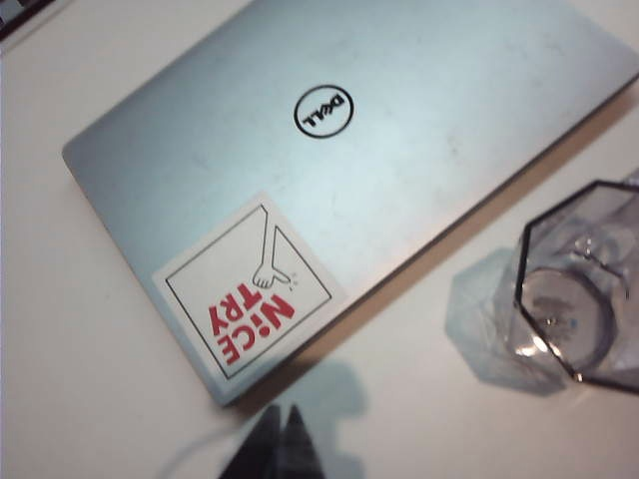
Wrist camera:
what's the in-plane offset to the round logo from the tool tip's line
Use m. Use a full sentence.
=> To point right at the round logo, I need to shift 0.005 metres to the right and 0.010 metres up.
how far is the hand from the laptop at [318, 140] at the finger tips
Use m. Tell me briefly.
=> Measured from the fingertips, the laptop is 0.224 metres away.
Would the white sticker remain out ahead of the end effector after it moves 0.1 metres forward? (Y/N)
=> Y
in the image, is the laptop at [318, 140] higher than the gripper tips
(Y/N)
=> Y.
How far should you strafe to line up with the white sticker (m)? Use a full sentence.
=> To line the gripper up with the white sticker, it needs to move 0.038 metres to the left.
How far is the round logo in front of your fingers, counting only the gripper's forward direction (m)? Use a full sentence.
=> Along the gripper's pointing direction, the round logo lies ahead of the fingertips by 0.239 metres.
